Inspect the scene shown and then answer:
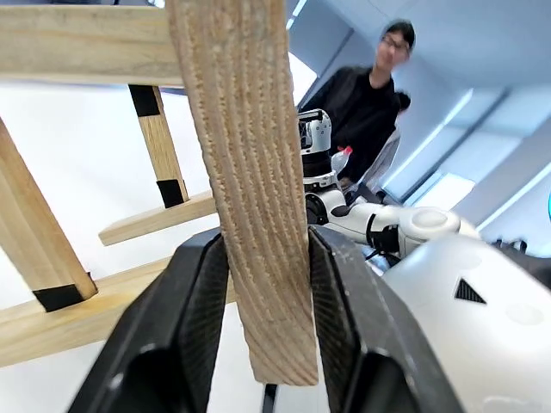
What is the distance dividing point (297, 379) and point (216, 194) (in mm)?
89

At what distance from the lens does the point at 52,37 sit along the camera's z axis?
0.283ft

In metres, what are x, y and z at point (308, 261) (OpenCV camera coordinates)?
(0.012, 0.014, 0.090)

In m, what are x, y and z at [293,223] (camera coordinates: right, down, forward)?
(0.006, 0.001, 0.087)

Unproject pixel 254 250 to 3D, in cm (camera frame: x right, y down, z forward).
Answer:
(-0.7, 1.0, 8.8)

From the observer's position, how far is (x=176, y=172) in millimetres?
216

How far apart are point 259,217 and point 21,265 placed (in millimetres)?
119

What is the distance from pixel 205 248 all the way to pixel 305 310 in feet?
0.150

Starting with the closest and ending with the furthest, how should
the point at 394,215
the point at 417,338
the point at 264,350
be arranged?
the point at 417,338 → the point at 264,350 → the point at 394,215

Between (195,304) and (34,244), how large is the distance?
0.108m

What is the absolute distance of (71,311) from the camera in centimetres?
12.7

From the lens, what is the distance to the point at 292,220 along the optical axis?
86mm

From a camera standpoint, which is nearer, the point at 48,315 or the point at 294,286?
the point at 294,286

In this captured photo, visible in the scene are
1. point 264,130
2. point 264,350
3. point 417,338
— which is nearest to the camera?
point 417,338

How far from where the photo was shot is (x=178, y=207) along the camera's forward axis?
0.240 meters

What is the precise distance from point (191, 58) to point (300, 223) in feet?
0.187

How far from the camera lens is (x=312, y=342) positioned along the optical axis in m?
0.105

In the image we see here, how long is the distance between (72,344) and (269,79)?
0.496ft

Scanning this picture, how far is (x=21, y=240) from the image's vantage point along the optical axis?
0.116 m

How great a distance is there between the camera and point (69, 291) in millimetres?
128

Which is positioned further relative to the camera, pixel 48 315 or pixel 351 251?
pixel 48 315

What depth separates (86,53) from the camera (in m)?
0.089

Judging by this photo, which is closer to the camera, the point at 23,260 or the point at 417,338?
the point at 417,338
